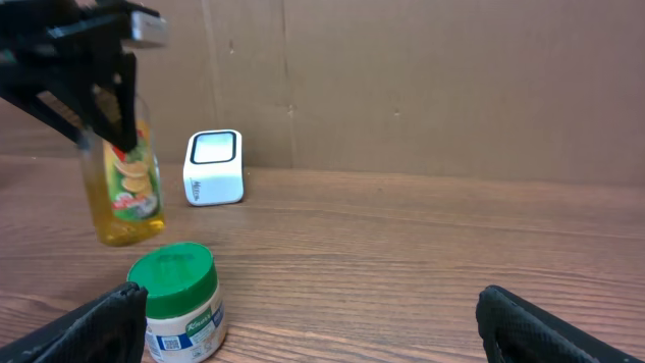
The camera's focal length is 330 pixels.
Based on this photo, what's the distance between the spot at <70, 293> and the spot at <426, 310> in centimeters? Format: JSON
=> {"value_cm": 38.0}
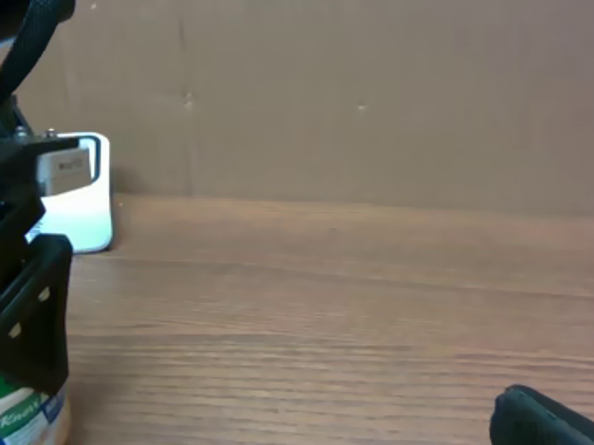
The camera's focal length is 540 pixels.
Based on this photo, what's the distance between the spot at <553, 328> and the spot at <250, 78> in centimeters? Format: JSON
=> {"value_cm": 37.5}
